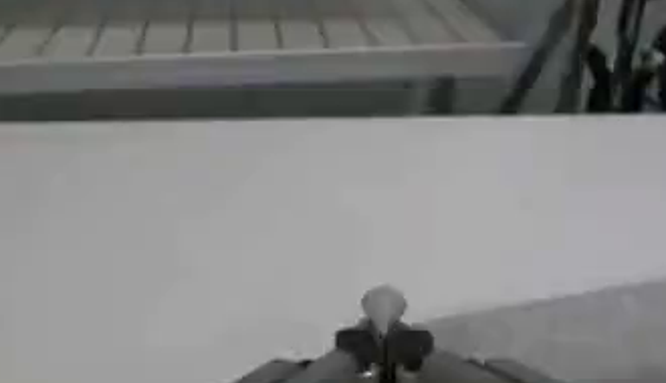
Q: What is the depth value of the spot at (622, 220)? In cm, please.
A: Approximately 36.6 centimetres.
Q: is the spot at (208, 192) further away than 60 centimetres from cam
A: No
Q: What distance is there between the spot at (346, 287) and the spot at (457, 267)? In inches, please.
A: About 2.2 inches apart.
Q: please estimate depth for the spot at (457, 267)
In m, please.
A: Depth: 0.326 metres.
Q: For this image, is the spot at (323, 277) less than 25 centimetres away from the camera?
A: No
